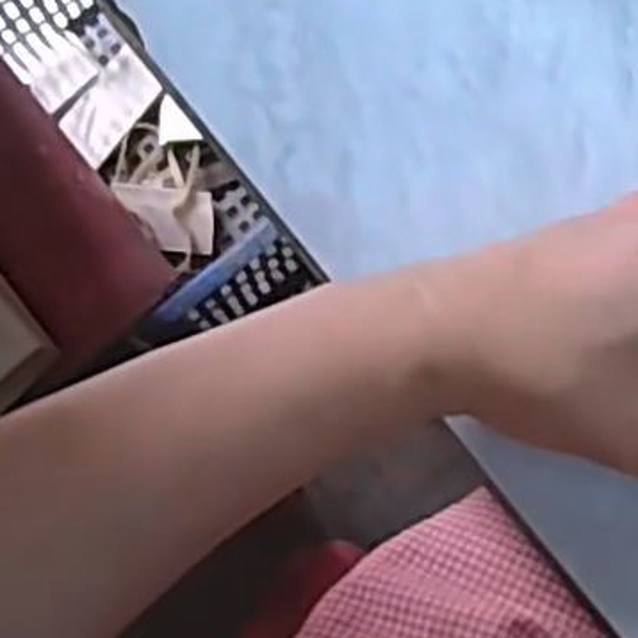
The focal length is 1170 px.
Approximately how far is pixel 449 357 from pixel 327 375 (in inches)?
1.41

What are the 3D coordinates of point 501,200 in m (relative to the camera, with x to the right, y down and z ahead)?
(0.064, -0.042, 0.414)

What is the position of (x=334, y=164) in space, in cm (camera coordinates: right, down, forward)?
(0.5, -5.5, 41.7)

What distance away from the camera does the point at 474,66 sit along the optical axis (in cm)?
41.9

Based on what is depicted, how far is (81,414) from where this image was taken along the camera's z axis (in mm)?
311

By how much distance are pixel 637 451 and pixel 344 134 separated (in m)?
0.15

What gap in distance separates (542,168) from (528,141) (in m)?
0.01

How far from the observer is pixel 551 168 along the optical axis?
0.42 m

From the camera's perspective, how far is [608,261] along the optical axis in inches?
13.55

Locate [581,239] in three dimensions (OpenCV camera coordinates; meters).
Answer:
(0.077, -0.023, 0.350)

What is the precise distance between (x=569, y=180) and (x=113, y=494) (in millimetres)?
202

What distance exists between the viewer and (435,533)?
489 mm

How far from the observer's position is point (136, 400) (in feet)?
1.04

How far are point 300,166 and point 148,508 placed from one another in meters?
0.15

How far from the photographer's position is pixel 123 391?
0.32 metres

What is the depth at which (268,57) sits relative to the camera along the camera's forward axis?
0.42 meters

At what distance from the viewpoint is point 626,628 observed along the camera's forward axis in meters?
0.40
